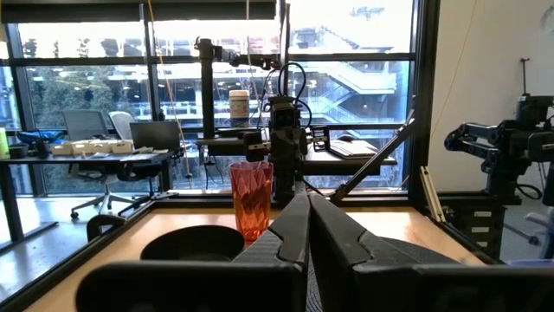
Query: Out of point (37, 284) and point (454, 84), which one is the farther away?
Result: Point (454, 84).
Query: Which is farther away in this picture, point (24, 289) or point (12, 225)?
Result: Point (12, 225).
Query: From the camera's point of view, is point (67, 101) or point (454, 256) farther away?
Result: Point (67, 101).
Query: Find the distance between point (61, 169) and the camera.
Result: 3.10 m.
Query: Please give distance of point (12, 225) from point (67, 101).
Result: 1.52 m.
